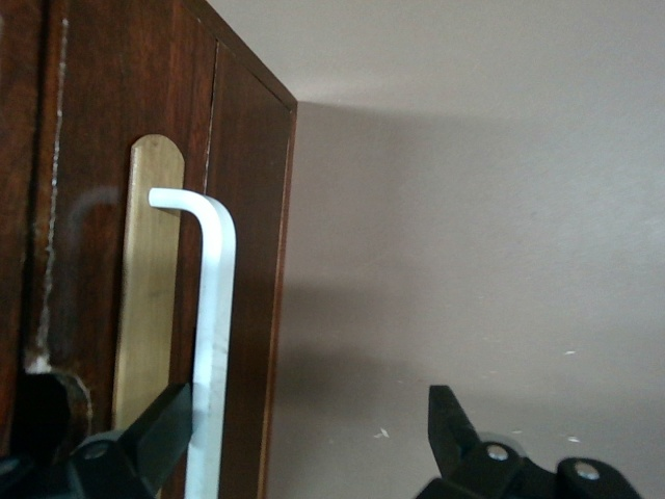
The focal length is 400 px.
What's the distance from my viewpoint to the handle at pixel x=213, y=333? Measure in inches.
5.4 inches, roughly.

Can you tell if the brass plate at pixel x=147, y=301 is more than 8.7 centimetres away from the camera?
yes

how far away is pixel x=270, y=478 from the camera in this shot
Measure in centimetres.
Somewhere near 31.3 centimetres.

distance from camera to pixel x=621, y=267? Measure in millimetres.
Roughly 248 millimetres from the viewpoint.

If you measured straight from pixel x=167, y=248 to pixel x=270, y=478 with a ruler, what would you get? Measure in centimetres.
~24.0 centimetres

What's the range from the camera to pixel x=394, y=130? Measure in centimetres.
About 28.7 centimetres from the camera.

